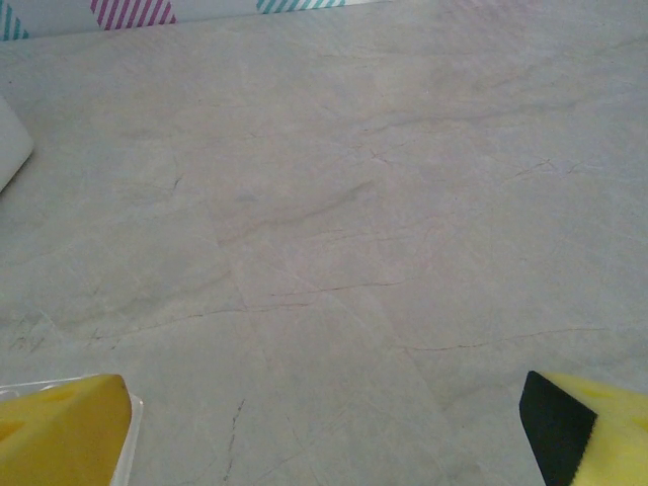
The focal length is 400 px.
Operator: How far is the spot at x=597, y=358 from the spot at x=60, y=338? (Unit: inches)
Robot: 9.5 in
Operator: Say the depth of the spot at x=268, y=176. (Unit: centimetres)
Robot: 24.7 cm
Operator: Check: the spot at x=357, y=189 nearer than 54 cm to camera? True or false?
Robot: true
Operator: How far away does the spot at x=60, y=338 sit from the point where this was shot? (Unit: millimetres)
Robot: 194 mm
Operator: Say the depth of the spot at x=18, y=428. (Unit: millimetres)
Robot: 67 mm
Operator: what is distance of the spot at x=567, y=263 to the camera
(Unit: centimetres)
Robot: 18.4 cm
